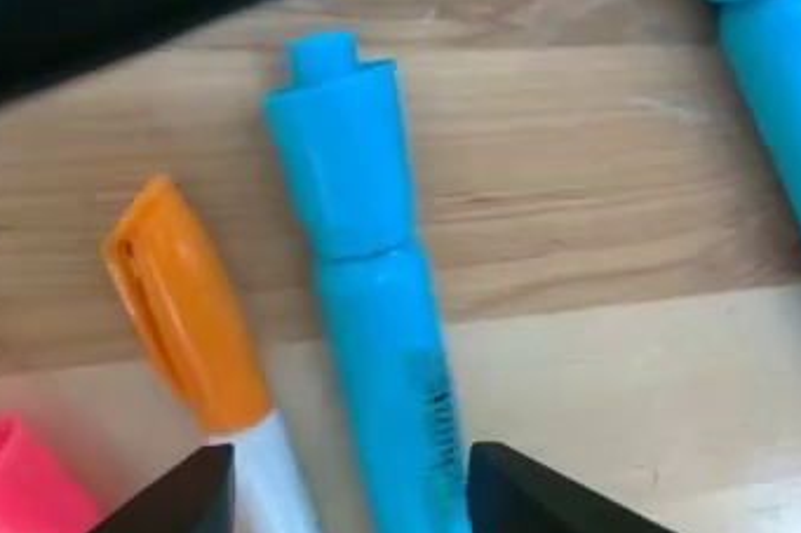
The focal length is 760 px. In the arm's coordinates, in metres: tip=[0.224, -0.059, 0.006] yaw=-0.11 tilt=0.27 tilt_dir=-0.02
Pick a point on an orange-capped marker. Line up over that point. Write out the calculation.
Orange-capped marker: pixel (214, 379)
Going straight down, the gripper lands at: (313, 422)
Error right in the image ≈ -0.019 m
Error up in the image ≈ 0.014 m
Image right, in the arm's axes = (cos(yaw), sin(yaw)) = (cos(-0.11), sin(-0.11)) = (0.994, -0.110)
Image up, in the arm's axes = (-sin(yaw), cos(yaw)) = (0.110, 0.994)
Move = error right * image right + error up * image up = -0.019 * (0.994, -0.110) + 0.014 * (0.110, 0.994) = (-0.017, 0.016) m
Goal = tip + move = (0.224, -0.059) + (-0.017, 0.016) = (0.207, -0.043) m
Length of the move = sqrt((-0.017)^2 + 0.016^2) = 0.023 m
Lined up already (within 0.02 m)? 0.023 >= 0.02, so no
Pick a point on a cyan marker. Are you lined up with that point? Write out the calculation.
Cyan marker: pixel (384, 367)
Going straight down, the gripper lands at: (313, 422)
Error right in the image ≈ 0.006 m
Error up in the image ≈ 0.015 m
Image right, in the arm's axes = (cos(yaw), sin(yaw)) = (cos(-0.11), sin(-0.11)) = (0.994, -0.110)
Image up, in the arm's axes = (-sin(yaw), cos(yaw)) = (0.110, 0.994)
Move = error right * image right + error up * image up = 0.006 * (0.994, -0.110) + 0.015 * (0.110, 0.994) = (0.008, 0.014) m
Goal = tip + move = (0.224, -0.059) + (0.008, 0.014) = (0.232, -0.045) m
Length of the move = sqrt(0.008^2 + 0.014^2) = 0.016 m
Lined up (within 0.02 m)? 0.016 < 0.02, so yes
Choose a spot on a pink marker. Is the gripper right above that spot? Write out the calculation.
Pink marker: pixel (41, 517)
Going straight down, the gripper lands at: (313, 422)
Error right in the image ≈ -0.045 m
Error up in the image ≈ -0.007 m
Image right, in the arm's axes = (cos(yaw), sin(yaw)) = (cos(-0.11), sin(-0.11)) = (0.994, -0.110)
Image up, in the arm's axes = (-sin(yaw), cos(yaw)) = (0.110, 0.994)
Move = error right * image right + error up * image up = -0.045 * (0.994, -0.110) + (-0.007) * (0.110, 0.994) = (-0.045, -0.002) m
Goal = tip + move = (0.224, -0.059) + (-0.045, -0.002) = (0.179, -0.061) m
Length of the move = sqrt((-0.045)^2 + (-0.002)^2) = 0.045 m
Lined up (within 0.02 m)? 0.045 >= 0.02, so no
